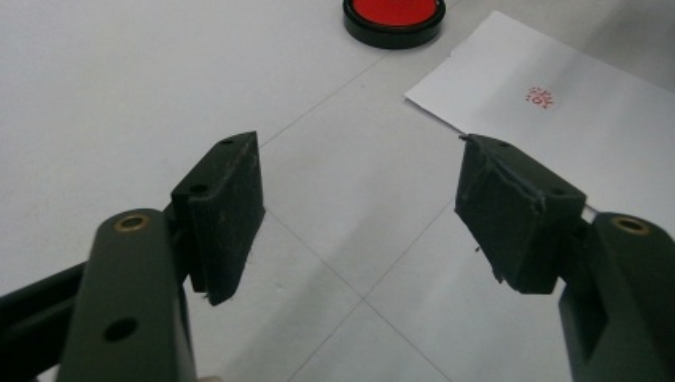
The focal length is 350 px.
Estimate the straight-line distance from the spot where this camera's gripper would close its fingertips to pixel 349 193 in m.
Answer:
0.061

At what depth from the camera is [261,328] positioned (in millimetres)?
135

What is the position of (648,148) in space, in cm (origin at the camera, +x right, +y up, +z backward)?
(16.3, 2.2, -18.0)

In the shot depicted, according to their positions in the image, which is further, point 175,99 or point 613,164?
point 175,99

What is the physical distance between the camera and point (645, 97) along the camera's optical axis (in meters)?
0.199

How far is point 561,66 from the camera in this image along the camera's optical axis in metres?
0.214

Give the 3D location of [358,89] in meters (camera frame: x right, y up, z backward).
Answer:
(0.013, 0.060, -0.206)

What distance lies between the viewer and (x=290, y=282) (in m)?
0.145

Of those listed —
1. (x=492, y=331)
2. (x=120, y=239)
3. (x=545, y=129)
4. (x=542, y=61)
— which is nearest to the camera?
(x=120, y=239)

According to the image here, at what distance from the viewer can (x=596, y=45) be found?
0.740 ft

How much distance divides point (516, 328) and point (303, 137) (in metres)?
0.132

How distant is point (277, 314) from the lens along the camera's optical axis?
5.44 inches

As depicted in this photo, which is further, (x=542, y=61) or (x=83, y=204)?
(x=542, y=61)

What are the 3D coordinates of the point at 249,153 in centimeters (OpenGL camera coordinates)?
(-2.5, 1.1, -9.8)

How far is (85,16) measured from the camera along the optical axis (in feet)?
0.813

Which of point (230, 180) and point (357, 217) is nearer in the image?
point (230, 180)

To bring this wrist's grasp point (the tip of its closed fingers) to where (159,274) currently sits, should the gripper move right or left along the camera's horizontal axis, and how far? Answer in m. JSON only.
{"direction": "left", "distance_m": 0.035}

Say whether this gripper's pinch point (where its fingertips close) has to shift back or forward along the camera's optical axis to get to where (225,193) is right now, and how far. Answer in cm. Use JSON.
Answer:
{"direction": "back", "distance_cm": 2.8}

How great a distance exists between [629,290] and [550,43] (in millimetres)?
228

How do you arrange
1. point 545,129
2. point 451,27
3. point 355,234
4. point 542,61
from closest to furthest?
1. point 355,234
2. point 545,129
3. point 542,61
4. point 451,27

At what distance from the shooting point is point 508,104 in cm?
19.8

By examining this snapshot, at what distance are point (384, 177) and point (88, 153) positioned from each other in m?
0.156

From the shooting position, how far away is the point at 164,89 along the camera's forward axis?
0.680 feet

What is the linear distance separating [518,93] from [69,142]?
10.00 inches

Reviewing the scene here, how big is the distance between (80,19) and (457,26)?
268 mm

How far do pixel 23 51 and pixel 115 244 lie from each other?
0.251 m

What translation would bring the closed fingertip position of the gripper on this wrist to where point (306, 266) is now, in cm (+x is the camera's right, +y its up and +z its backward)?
(-1.8, -3.7, -4.1)
